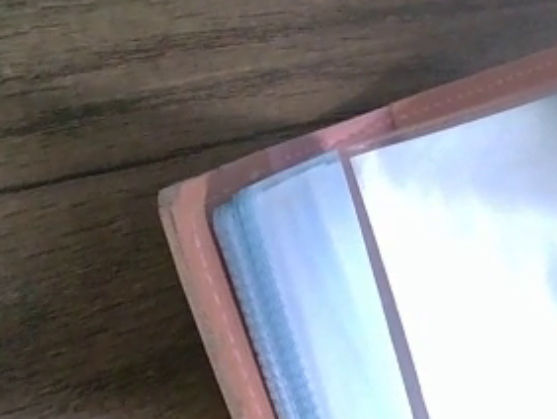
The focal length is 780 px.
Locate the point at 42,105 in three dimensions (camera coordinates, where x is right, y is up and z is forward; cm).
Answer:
(-4.5, 1.9, 15.0)

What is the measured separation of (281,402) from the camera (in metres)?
0.12

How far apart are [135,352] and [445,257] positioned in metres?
0.07

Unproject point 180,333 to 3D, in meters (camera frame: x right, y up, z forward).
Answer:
(-0.020, -0.026, 0.159)

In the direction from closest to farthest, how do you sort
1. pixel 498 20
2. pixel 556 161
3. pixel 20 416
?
pixel 20 416, pixel 556 161, pixel 498 20

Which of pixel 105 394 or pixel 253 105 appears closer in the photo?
pixel 105 394

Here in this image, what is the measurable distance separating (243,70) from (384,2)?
0.05 meters

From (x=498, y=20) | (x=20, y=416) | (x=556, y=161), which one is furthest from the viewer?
(x=498, y=20)

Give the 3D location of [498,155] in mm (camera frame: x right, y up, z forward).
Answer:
(47, 11, 169)

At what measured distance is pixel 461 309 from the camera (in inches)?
6.87

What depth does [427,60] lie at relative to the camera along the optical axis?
0.675 feet

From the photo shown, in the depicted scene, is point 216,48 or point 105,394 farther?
point 216,48

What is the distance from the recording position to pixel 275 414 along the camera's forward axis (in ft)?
0.38

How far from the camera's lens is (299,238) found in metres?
0.14

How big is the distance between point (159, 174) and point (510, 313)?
83mm

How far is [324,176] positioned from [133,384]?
57mm

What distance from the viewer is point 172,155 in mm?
164

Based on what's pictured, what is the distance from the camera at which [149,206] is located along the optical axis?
6.26 inches

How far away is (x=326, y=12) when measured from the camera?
0.621ft

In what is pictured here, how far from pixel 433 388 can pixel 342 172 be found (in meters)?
0.05

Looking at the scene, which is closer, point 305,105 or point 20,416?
point 20,416

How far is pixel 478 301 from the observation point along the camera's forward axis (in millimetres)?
174
